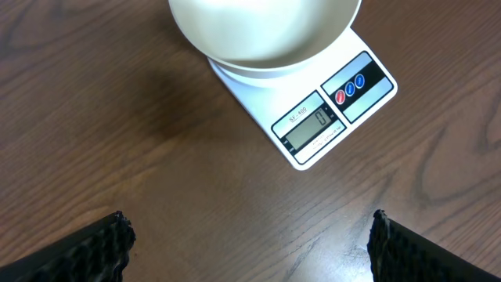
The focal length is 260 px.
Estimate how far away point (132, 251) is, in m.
0.292
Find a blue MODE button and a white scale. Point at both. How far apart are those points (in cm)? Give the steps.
Blue MODE button: at (358, 78), depth ≈ 28.9 cm
White scale: at (308, 106), depth ≈ 28.6 cm
Offset across the image ≈ 6.6 cm
Depth offset = 28.9 - 28.6 = 0.3 cm
Distance = sqrt(offset across the image^2 + depth offset^2) = sqrt(6.6^2 + 0.3^2) = 6.6 cm
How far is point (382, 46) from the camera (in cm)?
31.0
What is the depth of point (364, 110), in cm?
28.9
